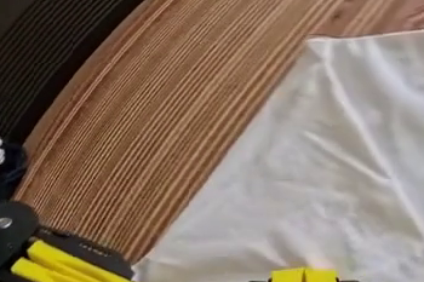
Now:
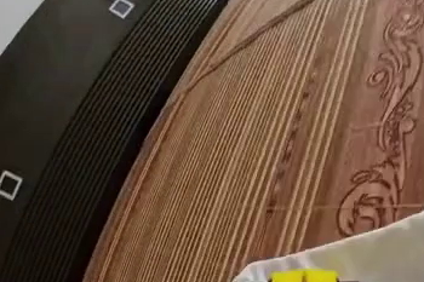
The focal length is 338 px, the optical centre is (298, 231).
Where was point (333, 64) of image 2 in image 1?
out of view
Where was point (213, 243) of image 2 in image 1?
[267, 36]
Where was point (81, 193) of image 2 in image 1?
[89, 7]
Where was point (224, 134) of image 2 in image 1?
out of view
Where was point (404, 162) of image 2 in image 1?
out of view
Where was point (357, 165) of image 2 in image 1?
[422, 5]
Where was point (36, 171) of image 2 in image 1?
out of view
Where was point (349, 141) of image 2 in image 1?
out of view
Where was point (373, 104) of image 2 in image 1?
out of view
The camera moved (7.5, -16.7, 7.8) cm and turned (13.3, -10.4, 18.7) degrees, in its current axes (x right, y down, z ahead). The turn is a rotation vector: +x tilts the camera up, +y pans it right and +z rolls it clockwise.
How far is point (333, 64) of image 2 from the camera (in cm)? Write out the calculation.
Same point in image 1: out of view, so can't triangulate
Depth by eye ≈ 36.7 cm
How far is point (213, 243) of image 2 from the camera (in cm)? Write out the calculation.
Same point in image 1: (267, 36)
Lens distortion: too large to triangulate
Depth by eye ≈ 40.7 cm
